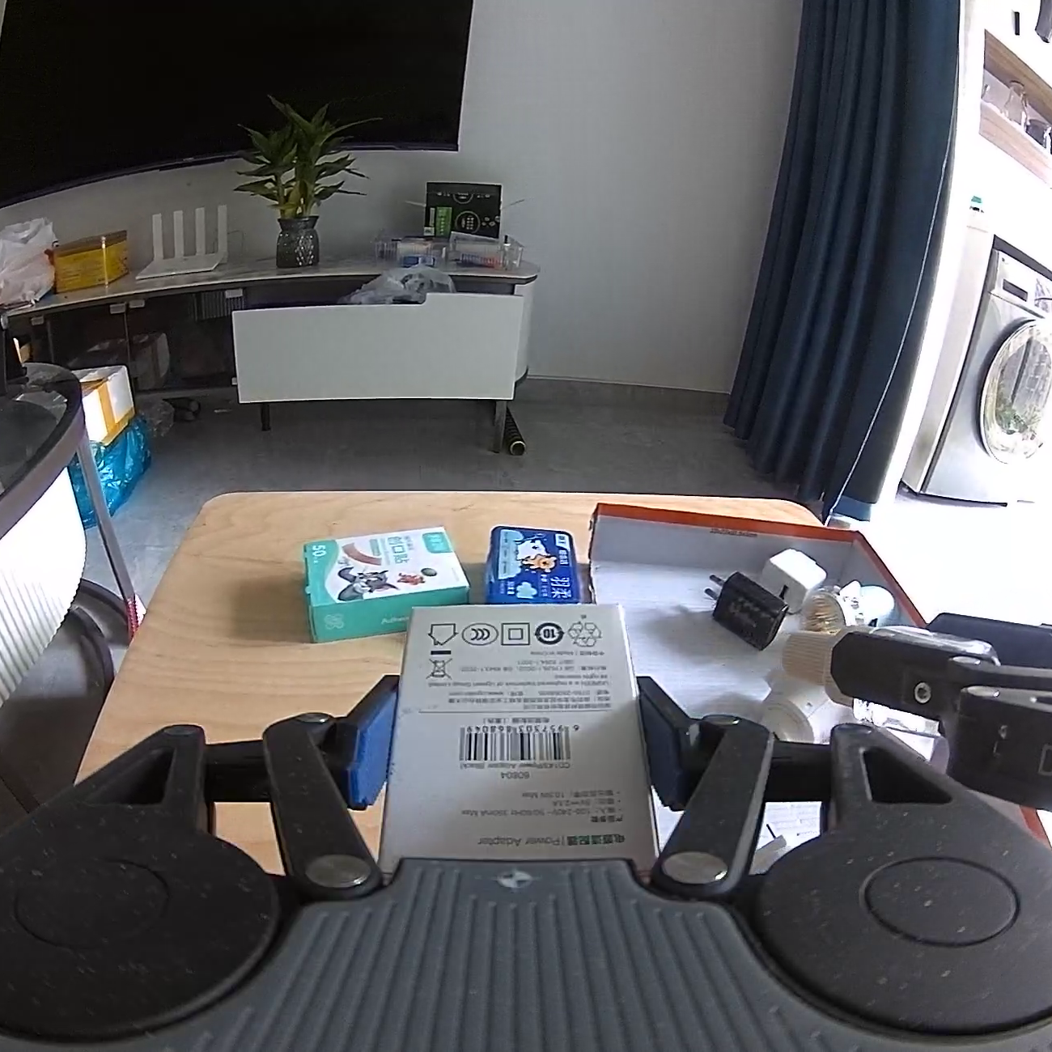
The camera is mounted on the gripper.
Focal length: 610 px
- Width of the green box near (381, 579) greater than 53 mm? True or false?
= true
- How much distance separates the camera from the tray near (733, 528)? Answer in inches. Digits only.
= 17.0
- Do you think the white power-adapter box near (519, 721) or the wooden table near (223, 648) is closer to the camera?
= white power-adapter box
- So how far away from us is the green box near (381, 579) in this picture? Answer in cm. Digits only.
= 35.9
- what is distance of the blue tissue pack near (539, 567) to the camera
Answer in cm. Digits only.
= 38.3
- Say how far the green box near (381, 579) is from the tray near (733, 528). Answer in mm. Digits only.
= 254
